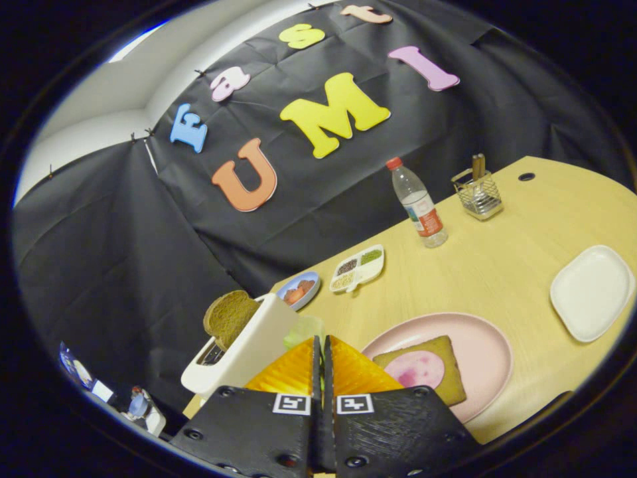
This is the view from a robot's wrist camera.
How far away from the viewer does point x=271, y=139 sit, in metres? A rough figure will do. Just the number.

0.80

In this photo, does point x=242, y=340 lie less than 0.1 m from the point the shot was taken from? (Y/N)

N

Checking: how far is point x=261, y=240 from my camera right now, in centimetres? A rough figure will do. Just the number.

95

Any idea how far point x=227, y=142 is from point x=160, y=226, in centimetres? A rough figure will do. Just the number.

56

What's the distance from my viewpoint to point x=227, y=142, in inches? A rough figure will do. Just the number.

33

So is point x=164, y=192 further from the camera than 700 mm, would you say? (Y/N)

Y

